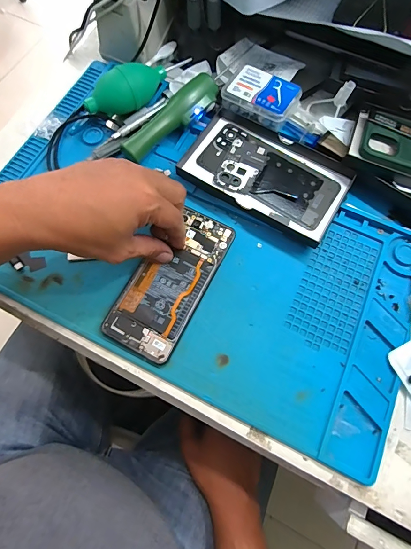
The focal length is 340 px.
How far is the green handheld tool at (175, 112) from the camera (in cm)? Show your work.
Edges: (124, 155), (214, 80)
Real size across the view ≈ 13.8 cm
Size in pixels = √((214 - 124)² + (155 - 80)²) = 117 px
Distance = focal length × real size / size in pixels = 340 × 13.8 / 117 = 40.1 cm
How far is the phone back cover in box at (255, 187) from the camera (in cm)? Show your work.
Edges: (196, 139), (337, 210)
Real size across the view ≈ 18.3 cm
Size in pixels = √((337 - 196)² + (210 - 139)²) = 158 px
Distance = focal length × real size / size in pixels = 340 × 18.3 / 158 = 39.4 cm
